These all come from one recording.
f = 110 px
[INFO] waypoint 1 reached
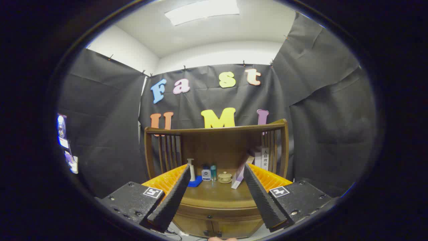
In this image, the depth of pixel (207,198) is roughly 15 in.
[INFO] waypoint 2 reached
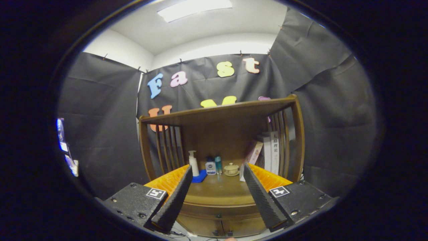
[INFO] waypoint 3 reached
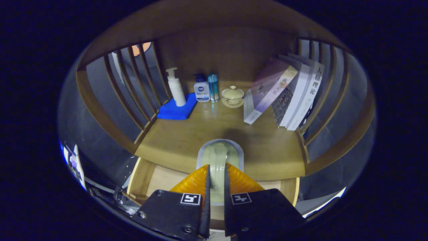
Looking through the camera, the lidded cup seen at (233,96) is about 14 in away.
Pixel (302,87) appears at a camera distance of 8 in.
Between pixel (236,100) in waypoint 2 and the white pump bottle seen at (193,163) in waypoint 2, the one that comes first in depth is the white pump bottle seen at (193,163) in waypoint 2.
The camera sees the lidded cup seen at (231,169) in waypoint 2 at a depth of 21 in.
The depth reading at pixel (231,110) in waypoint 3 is 16 in.
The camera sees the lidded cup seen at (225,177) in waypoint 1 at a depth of 22 in.
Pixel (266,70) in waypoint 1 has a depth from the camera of 47 in.
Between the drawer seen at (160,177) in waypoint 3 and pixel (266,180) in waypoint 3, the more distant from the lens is the drawer seen at (160,177) in waypoint 3.
